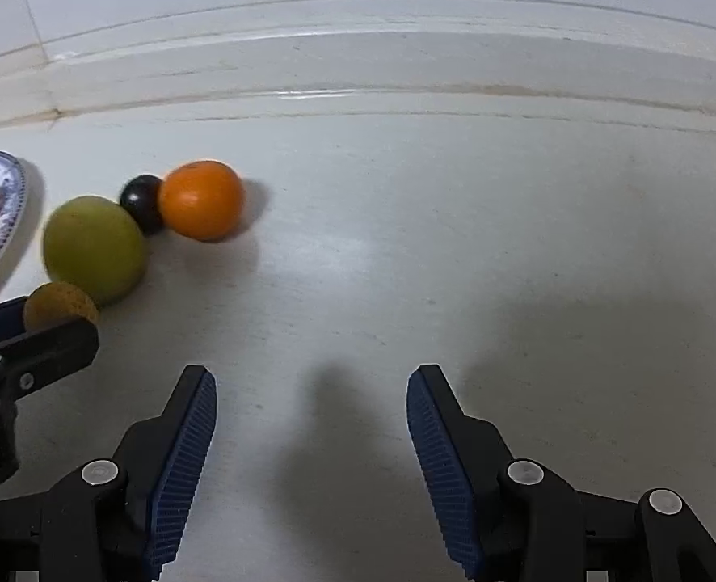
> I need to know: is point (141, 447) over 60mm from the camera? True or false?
True
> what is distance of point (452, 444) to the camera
Around 88mm.
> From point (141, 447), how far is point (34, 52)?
Straight line: 385mm.
